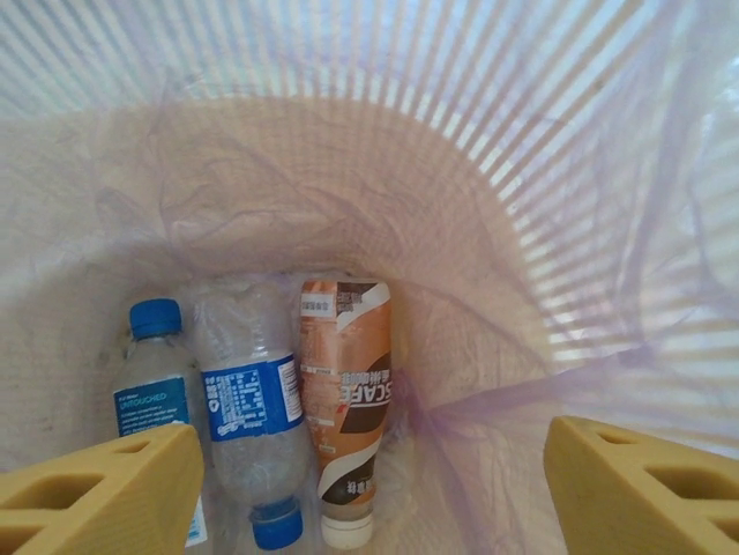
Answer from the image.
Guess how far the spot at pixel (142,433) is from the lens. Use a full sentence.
The camera is separated from the spot at pixel (142,433) by 86 mm.
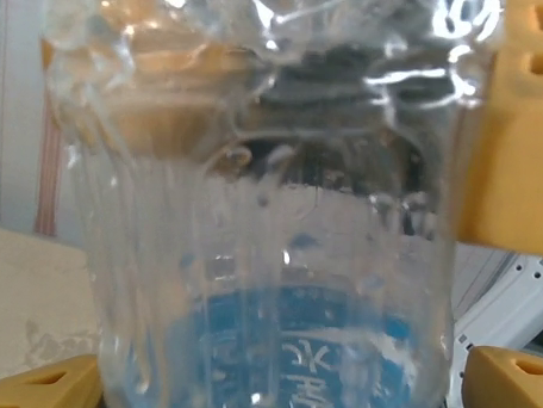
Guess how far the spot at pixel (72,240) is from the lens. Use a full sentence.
The camera is separated from the spot at pixel (72,240) by 778 mm.
